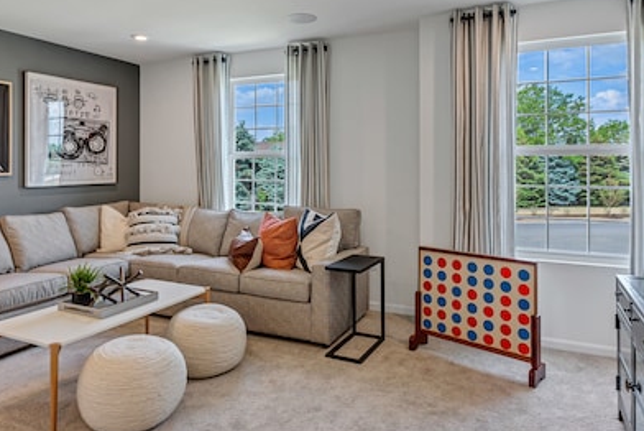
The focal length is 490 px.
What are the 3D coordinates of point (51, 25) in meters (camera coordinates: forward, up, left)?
(3.86, 1.60, 2.28)

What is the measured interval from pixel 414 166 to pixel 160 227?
2499 millimetres

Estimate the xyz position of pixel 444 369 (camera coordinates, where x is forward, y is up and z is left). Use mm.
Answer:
(3311, -984, -788)

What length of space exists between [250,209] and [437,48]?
8.28 feet

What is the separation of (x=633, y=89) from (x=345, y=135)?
7.42 feet

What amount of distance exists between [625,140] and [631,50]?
63 centimetres

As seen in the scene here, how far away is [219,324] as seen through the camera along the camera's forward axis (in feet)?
10.2

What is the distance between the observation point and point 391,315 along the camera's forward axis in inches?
176

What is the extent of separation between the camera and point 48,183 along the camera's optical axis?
4536 millimetres

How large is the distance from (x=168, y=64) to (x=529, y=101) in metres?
3.78

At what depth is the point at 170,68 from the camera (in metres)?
5.29

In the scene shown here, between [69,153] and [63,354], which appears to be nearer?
[63,354]

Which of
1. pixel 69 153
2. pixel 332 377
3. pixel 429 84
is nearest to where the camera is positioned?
pixel 332 377

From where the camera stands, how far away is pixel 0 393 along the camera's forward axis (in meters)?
2.84

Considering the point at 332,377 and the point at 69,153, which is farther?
the point at 69,153

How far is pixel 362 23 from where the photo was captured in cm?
398

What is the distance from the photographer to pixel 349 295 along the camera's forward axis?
156 inches

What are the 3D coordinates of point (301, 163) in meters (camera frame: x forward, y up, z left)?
(4.61, 0.51, 0.21)

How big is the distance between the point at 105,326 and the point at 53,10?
246 centimetres

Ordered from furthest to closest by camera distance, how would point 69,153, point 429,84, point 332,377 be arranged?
point 69,153 → point 429,84 → point 332,377

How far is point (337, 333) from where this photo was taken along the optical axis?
378 cm

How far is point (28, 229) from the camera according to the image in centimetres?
402
